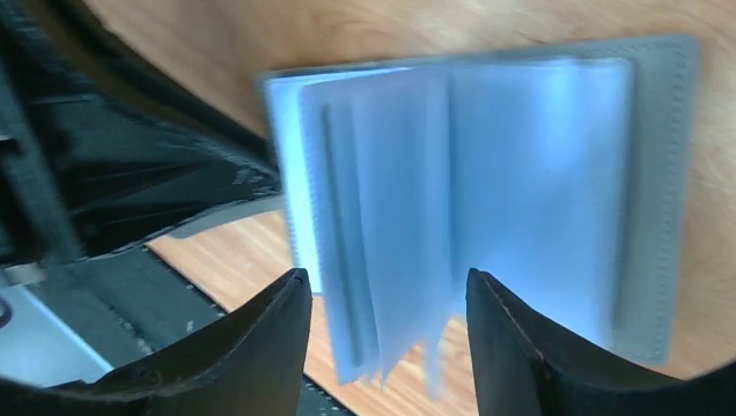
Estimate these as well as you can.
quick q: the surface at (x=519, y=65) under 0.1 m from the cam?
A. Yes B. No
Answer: B
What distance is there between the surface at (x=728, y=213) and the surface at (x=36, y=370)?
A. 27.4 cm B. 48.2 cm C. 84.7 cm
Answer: B
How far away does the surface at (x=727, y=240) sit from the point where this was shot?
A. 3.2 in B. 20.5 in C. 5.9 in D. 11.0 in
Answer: C
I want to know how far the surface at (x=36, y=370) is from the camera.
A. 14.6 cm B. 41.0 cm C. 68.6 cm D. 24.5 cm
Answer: B
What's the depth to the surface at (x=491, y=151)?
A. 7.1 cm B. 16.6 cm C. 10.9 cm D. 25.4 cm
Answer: B
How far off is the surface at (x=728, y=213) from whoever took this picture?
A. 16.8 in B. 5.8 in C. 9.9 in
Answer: B
